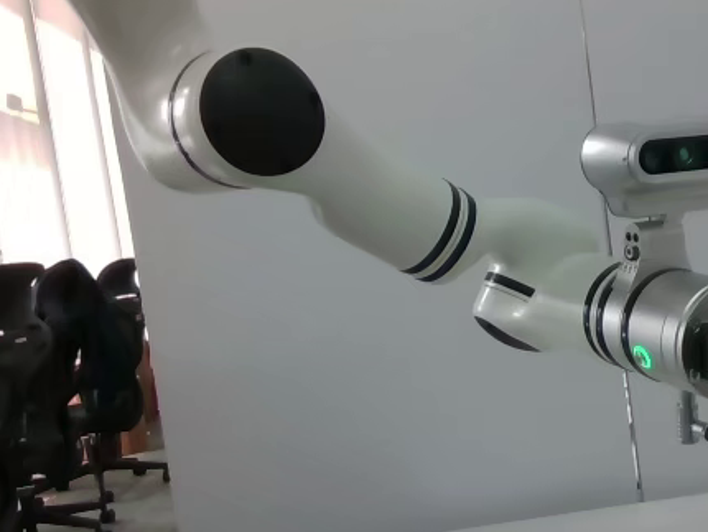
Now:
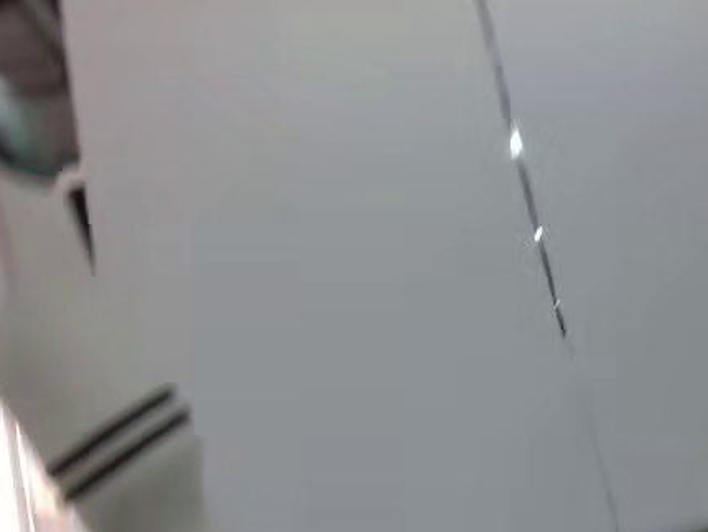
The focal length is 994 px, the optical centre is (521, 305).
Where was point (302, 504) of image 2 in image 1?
hidden
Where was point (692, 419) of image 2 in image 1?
[683, 58]
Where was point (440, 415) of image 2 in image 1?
[423, 28]
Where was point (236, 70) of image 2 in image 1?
out of view
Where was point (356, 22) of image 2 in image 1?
out of view
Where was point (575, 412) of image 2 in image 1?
[564, 39]
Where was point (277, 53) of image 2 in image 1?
out of view
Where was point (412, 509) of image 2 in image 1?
[389, 122]
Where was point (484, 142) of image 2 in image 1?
out of view
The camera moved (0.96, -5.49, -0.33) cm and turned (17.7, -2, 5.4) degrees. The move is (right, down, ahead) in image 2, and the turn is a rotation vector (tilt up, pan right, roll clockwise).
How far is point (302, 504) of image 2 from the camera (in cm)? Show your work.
Same point in image 1: hidden, so can't triangulate
Estimated depth ≈ 83.8 cm
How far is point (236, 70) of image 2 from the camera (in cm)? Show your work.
Same point in image 1: out of view, so can't triangulate
Estimated depth ≈ 93.6 cm
